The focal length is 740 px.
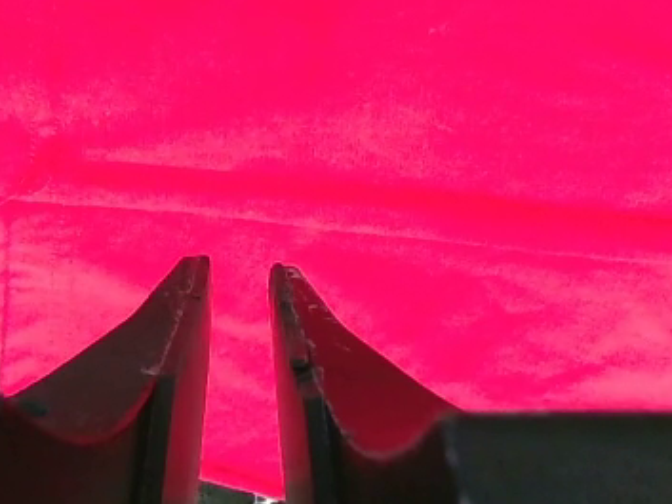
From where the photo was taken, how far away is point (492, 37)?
0.191 meters

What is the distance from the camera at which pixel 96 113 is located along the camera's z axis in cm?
20.5

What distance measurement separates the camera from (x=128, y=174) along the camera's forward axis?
217 mm

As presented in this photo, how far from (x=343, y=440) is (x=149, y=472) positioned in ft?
0.070

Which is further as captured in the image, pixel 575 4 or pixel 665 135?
pixel 665 135

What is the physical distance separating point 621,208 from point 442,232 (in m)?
0.051

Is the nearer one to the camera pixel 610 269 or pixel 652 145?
pixel 652 145

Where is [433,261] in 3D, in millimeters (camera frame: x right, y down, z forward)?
(30, 3, 240)

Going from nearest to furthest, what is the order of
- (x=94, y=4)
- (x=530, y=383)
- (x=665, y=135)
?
1. (x=94, y=4)
2. (x=665, y=135)
3. (x=530, y=383)

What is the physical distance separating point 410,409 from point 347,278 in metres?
0.164

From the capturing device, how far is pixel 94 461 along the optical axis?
47 mm

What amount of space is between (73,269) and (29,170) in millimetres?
40

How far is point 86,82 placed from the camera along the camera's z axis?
20.0cm

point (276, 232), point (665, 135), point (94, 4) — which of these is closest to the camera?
point (94, 4)

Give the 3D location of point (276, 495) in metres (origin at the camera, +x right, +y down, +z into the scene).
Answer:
(-0.026, 0.103, 0.326)

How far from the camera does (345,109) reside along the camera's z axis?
0.672 feet

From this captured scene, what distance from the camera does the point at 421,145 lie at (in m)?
0.212

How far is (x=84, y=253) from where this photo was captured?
0.782 ft

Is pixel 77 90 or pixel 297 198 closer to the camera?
pixel 77 90

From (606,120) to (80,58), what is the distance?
0.144m

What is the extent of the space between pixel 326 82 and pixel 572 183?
77mm

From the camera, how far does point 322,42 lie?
7.57 inches

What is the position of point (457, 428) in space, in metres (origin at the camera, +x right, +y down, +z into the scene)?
(0.006, 0.009, 0.041)
